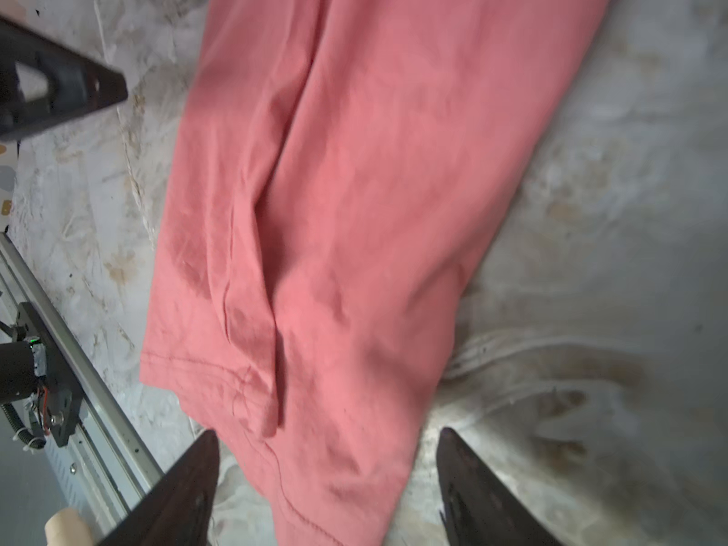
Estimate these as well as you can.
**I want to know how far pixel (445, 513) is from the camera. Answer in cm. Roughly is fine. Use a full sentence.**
The range from the camera to pixel (445, 513) is 9 centimetres.

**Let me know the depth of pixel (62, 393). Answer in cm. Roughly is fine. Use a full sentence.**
The photo places pixel (62, 393) at a depth of 29 centimetres.

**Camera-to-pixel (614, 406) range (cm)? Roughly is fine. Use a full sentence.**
Pixel (614, 406) sits 11 centimetres from the camera.

